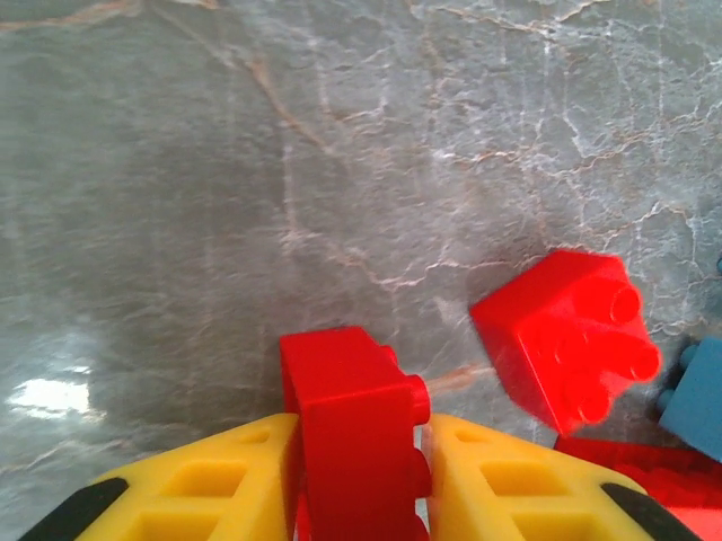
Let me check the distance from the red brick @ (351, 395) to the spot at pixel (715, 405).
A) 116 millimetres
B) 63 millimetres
A)
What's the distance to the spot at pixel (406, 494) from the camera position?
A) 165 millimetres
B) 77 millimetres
B)
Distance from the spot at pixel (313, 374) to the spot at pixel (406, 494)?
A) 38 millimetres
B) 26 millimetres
B)
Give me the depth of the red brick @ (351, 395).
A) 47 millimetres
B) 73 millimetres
B)
